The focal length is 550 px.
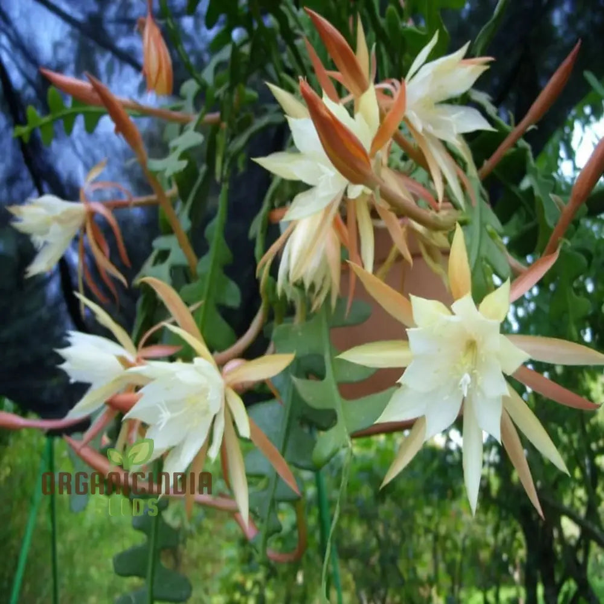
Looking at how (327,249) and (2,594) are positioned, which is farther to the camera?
(2,594)

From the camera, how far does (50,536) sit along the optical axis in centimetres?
98

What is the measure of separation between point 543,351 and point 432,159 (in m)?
0.15

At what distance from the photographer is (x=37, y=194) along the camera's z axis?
79cm

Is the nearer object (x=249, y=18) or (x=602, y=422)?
(x=249, y=18)

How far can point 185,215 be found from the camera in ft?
1.62

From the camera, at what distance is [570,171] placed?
0.78 meters

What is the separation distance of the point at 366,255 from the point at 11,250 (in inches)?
23.8

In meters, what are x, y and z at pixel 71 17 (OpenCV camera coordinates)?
(-0.33, -0.40, 0.79)

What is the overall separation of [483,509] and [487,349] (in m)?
0.72

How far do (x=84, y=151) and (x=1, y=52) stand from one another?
0.17 metres

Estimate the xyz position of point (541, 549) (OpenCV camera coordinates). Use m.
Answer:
(0.36, 0.37, 0.82)

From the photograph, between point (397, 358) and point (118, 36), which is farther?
point (118, 36)

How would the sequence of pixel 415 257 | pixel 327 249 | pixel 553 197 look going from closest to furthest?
pixel 327 249
pixel 553 197
pixel 415 257

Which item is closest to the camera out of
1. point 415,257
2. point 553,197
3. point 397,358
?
point 397,358

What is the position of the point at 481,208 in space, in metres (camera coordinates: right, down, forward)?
(0.12, -0.06, 0.35)

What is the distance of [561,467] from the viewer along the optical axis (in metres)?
0.27

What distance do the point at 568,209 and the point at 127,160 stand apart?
0.64 meters

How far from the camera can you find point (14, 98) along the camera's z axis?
30.5 inches

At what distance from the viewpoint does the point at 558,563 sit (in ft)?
2.68

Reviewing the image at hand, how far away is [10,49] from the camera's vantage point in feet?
2.56

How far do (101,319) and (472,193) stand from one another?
28cm

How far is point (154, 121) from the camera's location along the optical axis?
0.80 m
